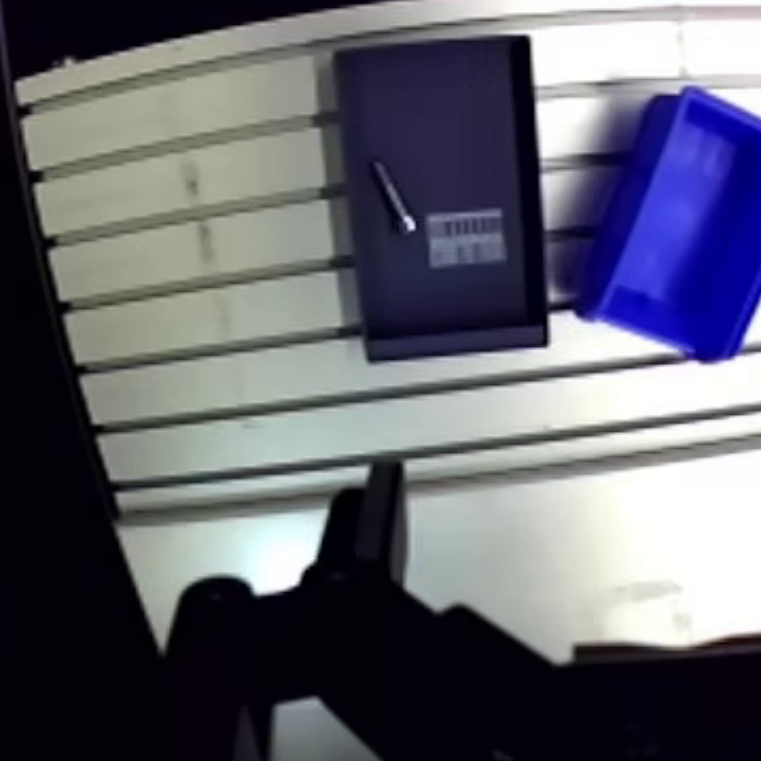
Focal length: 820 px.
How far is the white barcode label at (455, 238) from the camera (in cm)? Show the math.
True span: about 5.0 cm
Edges: (429, 241), (503, 235)
Apparent span = sqrt((503 - 429)^2 + (241 - 235)^2) = 74 px
Distance from the camera = focal length * true span / apparent span = 820 * 5.0 / 74 = 55.4 cm
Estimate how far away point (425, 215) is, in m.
0.54
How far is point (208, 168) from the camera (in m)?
0.53
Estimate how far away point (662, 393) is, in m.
0.60
